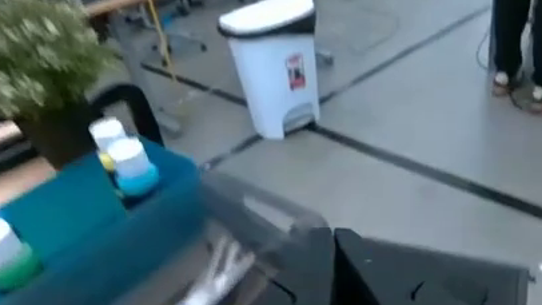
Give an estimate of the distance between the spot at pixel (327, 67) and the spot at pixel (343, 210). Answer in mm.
1469
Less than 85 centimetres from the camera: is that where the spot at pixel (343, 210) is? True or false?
False
